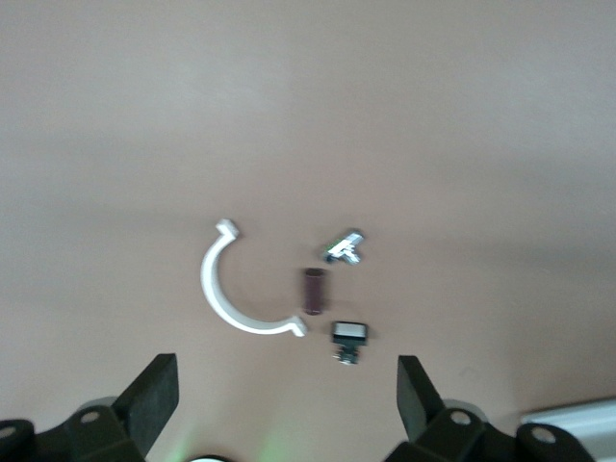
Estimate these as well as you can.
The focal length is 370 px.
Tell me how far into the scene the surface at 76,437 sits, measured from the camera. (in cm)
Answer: 9.8
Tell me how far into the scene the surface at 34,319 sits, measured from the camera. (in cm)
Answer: 63.3
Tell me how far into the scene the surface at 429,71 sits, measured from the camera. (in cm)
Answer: 44.0
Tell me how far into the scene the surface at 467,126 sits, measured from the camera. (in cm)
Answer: 45.2
